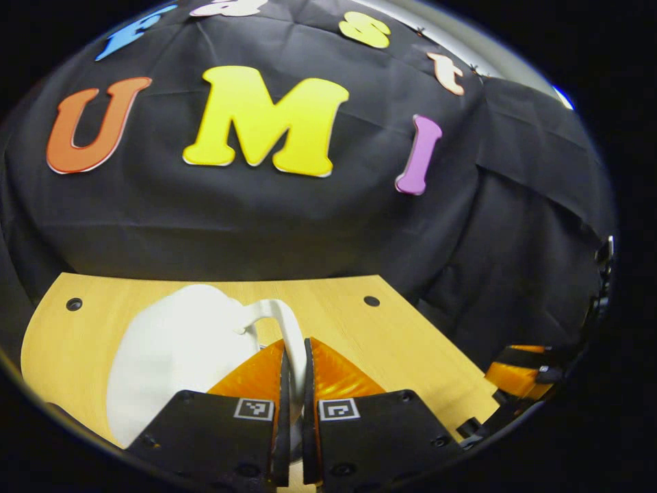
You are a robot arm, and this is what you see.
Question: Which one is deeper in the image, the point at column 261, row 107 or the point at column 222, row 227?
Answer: the point at column 222, row 227

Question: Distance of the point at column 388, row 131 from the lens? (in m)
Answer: 0.503 metres

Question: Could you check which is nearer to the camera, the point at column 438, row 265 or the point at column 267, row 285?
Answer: the point at column 267, row 285

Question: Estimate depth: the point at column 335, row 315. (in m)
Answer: 0.526 metres

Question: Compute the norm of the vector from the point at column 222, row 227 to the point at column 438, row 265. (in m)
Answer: 0.874 metres

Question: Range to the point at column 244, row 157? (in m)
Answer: 0.388 metres

